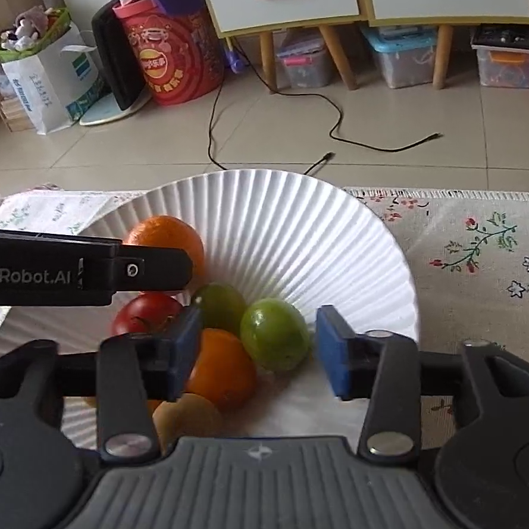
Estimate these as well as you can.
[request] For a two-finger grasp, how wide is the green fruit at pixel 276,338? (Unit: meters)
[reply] Looks like 0.025 m.
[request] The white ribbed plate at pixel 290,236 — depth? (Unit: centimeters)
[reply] It's 21.4 cm away.
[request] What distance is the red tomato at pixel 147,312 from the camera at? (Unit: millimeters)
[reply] Estimated at 186 mm.
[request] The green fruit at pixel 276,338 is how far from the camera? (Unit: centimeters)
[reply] Roughly 16.0 cm.
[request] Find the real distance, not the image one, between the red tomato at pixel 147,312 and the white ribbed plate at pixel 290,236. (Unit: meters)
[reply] That's roughly 0.077 m.
